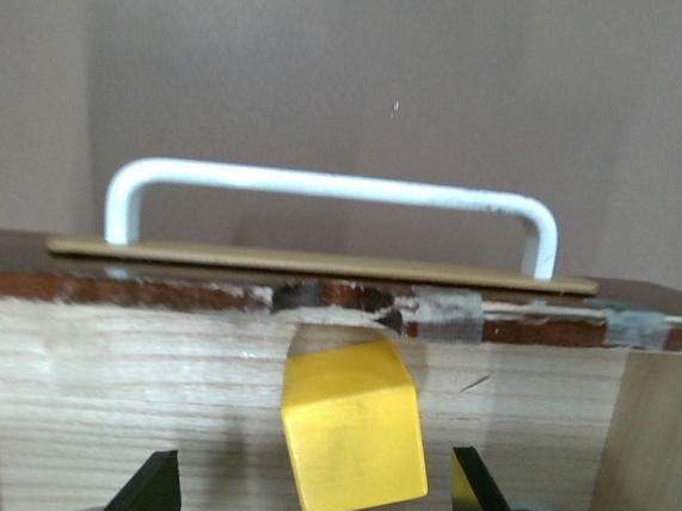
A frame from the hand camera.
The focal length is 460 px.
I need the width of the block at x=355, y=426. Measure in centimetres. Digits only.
5
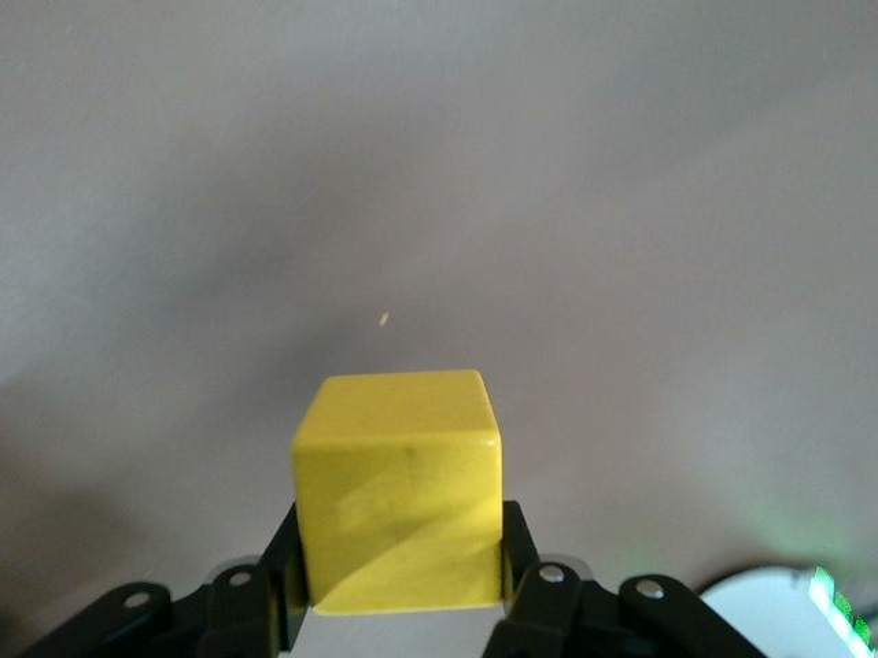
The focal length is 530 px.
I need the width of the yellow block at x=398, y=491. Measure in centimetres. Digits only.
5
